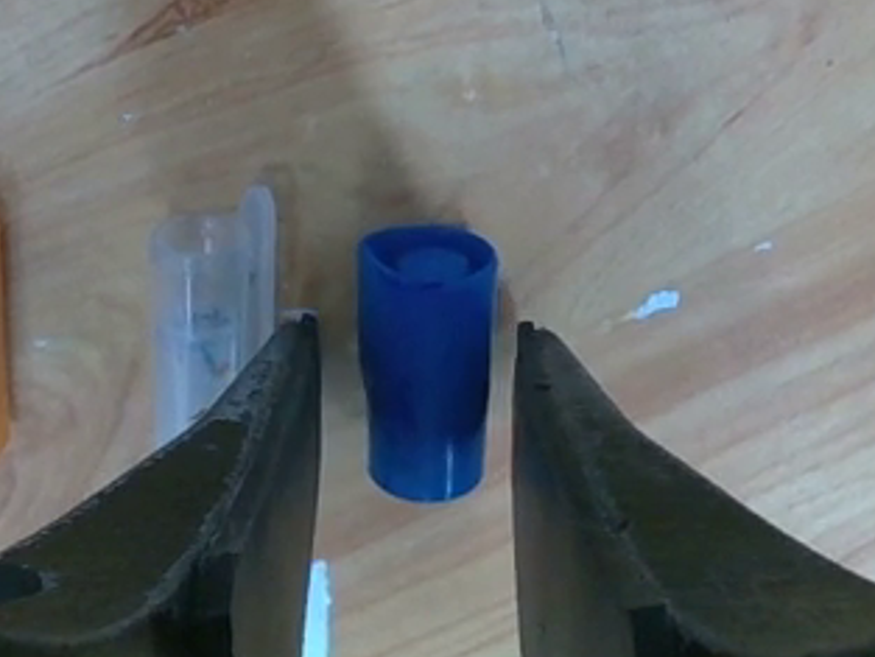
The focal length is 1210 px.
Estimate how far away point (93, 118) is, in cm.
13.5
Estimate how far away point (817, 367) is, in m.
0.17
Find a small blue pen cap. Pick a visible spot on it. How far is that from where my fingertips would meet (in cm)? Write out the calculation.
Where the fingertips would meet: pixel (419, 354), depth ≈ 14.9 cm
Small blue pen cap: pixel (429, 264), depth ≈ 14.0 cm
Ahead = object depth − fingertip depth = 14.0 − 14.9 = -0.9 cm
Right of the fingertips ≈ 0.1 cm
Down from the fingertips ≈ -1.1 cm
Distance = √(ahead² + right² + down²) = √((-0.9)² + 0.1² + (-1.1)²) = 1.4 cm
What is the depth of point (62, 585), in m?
0.07
